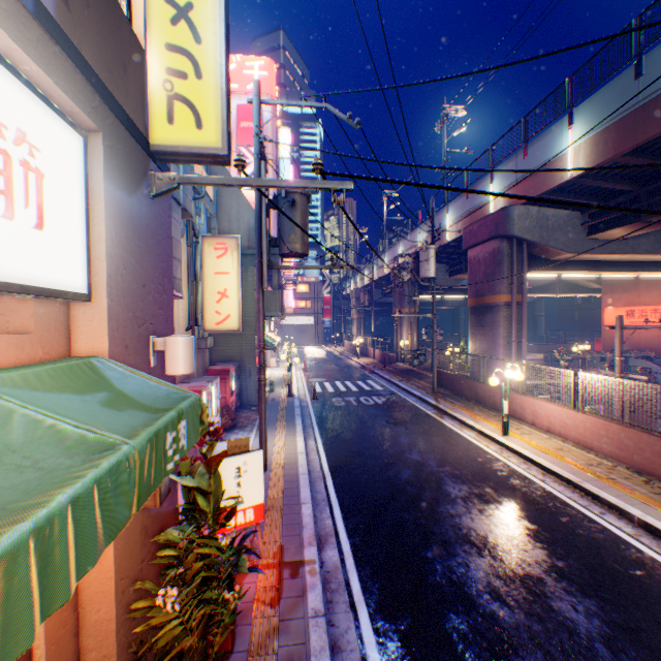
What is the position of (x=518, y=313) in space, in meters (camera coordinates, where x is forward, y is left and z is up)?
(16.41, -9.36, 0.85)

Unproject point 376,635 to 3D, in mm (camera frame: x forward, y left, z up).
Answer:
(4242, -590, -3917)

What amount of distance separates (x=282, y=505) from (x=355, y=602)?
2.58 meters

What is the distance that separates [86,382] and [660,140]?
54.2 ft

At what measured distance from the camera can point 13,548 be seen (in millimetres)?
914

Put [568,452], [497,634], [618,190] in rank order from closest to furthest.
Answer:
[497,634]
[568,452]
[618,190]

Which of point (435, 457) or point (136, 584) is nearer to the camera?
point (136, 584)

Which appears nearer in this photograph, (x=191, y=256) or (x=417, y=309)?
(x=191, y=256)

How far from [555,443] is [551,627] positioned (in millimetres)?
7168

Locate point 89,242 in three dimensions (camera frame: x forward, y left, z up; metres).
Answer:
(2.69, 1.96, 0.72)

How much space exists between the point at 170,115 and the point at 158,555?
4.90 meters

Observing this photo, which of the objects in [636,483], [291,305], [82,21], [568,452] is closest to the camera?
[82,21]

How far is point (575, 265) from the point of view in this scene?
17.6 metres

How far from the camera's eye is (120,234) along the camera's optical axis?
2961 millimetres

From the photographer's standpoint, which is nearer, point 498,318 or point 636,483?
point 636,483

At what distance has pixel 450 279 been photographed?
98.4 ft

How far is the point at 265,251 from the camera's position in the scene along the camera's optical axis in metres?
8.37

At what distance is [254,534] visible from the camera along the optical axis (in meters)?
5.76

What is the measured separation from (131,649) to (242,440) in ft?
8.80

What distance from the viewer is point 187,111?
145 inches

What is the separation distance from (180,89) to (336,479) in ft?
27.2

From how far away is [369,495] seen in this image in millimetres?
7707

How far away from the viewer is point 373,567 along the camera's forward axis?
5426mm
